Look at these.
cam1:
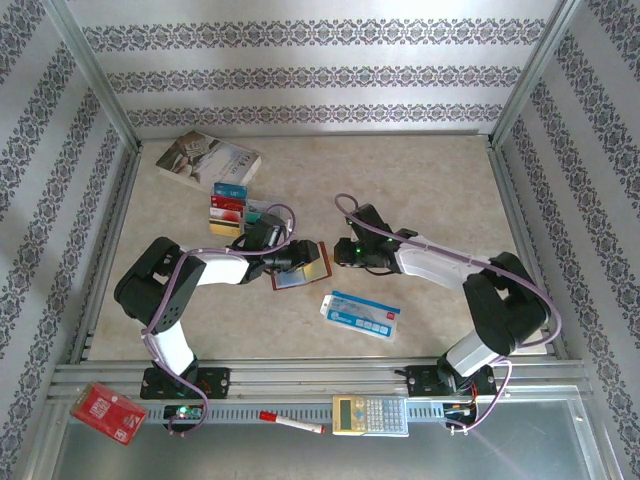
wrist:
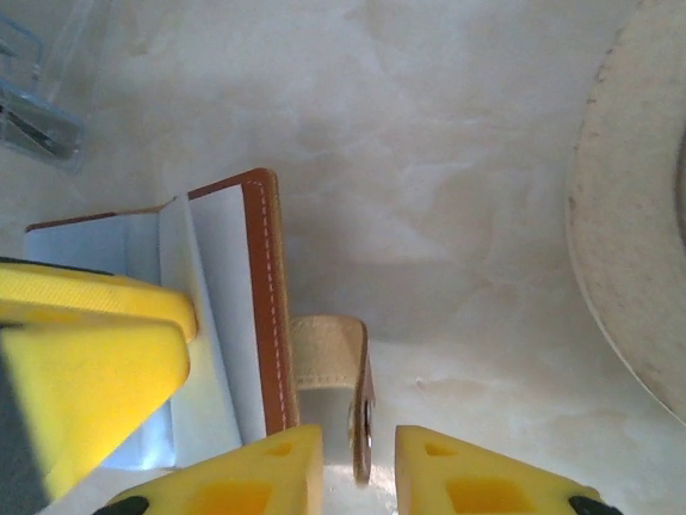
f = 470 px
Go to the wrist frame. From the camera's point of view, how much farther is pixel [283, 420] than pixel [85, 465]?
About 1.2 inches.

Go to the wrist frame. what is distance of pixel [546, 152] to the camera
About 5.0 inches.

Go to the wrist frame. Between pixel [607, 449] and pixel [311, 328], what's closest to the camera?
Pixel [607, 449].

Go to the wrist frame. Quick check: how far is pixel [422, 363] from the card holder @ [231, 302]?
About 2.4 inches.

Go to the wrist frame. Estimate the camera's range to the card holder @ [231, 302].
About 5.3 inches.

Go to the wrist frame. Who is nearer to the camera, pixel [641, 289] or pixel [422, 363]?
Pixel [641, 289].

